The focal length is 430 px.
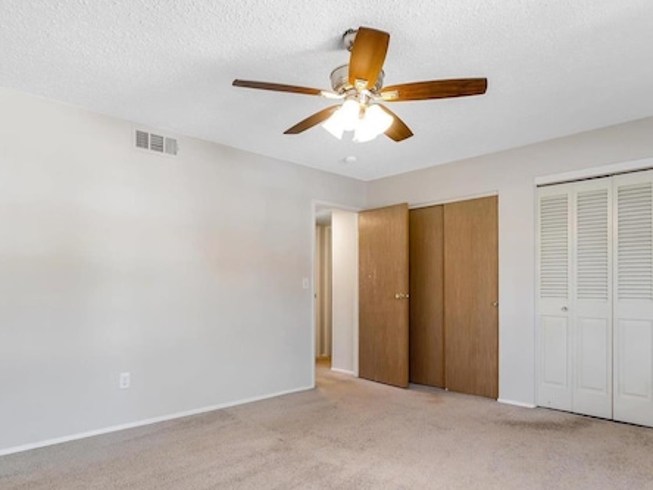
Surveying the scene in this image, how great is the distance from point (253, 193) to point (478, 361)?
2769 mm

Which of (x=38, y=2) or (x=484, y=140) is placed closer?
(x=38, y=2)

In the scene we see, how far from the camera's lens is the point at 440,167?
15.4 feet

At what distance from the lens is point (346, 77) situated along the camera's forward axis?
7.85 ft

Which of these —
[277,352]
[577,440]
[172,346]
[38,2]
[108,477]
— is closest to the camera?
[38,2]

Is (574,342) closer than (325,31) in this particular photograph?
No

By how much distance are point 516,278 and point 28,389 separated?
4.01 metres

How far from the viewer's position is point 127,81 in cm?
277

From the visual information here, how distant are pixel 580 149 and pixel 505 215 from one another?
822 millimetres

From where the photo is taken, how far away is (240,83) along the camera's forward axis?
2.21 meters

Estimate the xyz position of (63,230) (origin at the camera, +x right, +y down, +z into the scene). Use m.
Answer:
(-1.85, -0.10, 3.05)

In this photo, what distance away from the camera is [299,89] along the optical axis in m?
2.16

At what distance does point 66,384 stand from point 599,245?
4.26m

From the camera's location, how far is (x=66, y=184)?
3080 mm

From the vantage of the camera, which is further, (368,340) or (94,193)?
(368,340)

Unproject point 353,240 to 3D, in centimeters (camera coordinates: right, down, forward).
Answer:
(34, -5, 541)

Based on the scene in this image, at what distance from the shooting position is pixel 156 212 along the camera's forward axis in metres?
3.53

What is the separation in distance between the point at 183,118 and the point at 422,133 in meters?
1.93

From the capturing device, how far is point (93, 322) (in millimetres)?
3148

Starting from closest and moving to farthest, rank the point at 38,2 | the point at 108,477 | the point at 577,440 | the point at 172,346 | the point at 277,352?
the point at 38,2
the point at 108,477
the point at 577,440
the point at 172,346
the point at 277,352

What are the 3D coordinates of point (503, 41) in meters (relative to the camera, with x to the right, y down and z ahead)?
(0.93, -1.06, 2.32)

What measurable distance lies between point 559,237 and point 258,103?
2814 mm

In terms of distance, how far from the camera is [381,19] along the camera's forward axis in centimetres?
211
